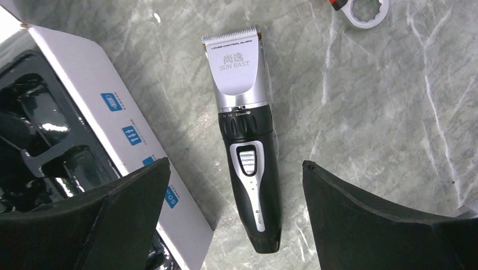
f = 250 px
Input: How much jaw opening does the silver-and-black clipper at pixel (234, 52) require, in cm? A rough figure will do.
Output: About 4 centimeters across.
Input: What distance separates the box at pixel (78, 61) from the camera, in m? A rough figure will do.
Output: Roughly 0.18 meters.
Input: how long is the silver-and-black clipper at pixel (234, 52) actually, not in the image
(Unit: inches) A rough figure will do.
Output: It comes to about 7 inches.
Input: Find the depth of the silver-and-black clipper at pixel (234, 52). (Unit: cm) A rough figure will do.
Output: Around 17 centimeters.
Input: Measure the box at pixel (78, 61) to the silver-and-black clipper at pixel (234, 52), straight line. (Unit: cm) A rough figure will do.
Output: It comes to 11 centimeters.
